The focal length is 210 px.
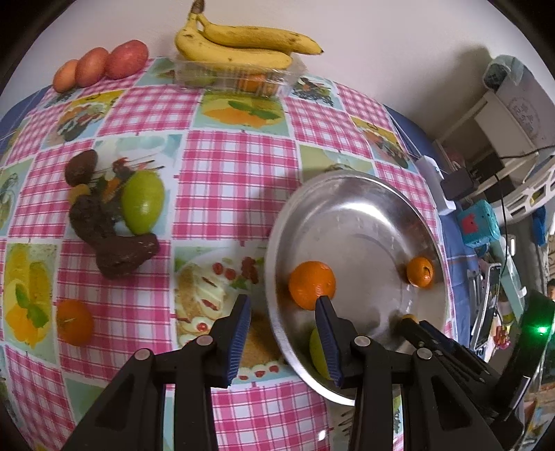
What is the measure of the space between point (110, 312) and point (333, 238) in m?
0.218

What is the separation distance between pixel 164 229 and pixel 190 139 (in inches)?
3.98

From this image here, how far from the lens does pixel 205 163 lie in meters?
0.189

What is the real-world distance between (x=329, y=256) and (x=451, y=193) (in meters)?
0.286

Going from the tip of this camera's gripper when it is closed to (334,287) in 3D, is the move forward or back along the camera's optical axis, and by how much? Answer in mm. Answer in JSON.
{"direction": "forward", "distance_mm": 32}

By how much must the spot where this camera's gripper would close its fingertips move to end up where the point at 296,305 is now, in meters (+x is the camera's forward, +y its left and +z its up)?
(0.041, -0.013, -0.017)

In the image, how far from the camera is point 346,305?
193mm

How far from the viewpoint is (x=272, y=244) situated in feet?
0.504

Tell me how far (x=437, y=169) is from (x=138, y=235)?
471 millimetres

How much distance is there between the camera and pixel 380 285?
8.41 inches

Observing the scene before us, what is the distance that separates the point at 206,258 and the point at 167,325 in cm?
6.4

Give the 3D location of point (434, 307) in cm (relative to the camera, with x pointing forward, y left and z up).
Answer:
(20.8, -19.2, -8.0)

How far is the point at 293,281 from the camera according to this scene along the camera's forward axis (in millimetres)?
161

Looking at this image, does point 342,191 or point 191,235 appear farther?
point 342,191

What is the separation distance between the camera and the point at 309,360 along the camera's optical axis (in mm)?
149

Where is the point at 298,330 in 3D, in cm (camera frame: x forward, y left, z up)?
(16.6, -1.5, -7.2)

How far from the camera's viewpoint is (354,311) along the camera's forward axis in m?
0.194

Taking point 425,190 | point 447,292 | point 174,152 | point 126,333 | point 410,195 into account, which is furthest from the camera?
point 425,190

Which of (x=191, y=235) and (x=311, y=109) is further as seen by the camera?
(x=311, y=109)

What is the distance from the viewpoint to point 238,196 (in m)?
0.193

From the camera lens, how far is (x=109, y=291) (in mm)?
130

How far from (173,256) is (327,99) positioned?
35.8 cm

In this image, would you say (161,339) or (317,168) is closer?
(161,339)

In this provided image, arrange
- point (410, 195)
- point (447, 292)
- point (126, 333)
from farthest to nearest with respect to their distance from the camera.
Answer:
point (410, 195) > point (447, 292) > point (126, 333)

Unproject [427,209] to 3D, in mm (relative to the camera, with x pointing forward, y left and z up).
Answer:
(283, -237, 56)

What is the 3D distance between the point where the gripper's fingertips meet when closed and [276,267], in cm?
2.8

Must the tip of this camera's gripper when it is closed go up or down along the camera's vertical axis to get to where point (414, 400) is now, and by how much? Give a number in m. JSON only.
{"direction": "down", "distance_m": 0.019}
